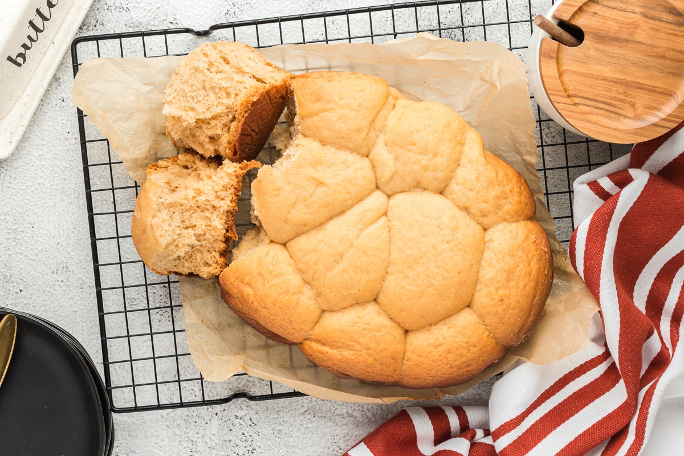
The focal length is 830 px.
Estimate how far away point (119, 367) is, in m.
0.66
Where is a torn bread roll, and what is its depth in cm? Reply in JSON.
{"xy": [224, 101], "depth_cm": 56.6}
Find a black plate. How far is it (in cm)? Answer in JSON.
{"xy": [92, 370], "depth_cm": 62.4}
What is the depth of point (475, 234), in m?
0.56
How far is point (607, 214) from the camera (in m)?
0.60
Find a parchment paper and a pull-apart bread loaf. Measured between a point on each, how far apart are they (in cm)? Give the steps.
Parchment paper: at (416, 78), depth ~ 62.3 cm
Pull-apart bread loaf: at (389, 239), depth ~ 56.0 cm
Difference across the image ~ 12.2 cm
Depth difference = 62.3 - 56.0 = 6.3 cm
Straight-line distance = sqrt(difference across the image**2 + depth difference**2) = sqrt(12.2**2 + 6.3**2) = 13.7 cm
